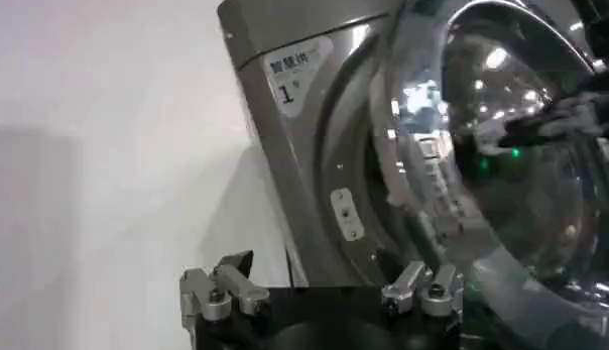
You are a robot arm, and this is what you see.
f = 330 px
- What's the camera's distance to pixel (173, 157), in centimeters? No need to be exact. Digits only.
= 116
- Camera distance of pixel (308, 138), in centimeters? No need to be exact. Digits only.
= 57
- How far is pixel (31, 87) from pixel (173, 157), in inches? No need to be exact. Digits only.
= 23
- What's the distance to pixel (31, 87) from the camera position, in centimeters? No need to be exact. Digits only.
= 118
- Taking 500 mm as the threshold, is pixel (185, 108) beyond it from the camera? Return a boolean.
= True
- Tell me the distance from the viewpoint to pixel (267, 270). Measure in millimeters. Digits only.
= 1101
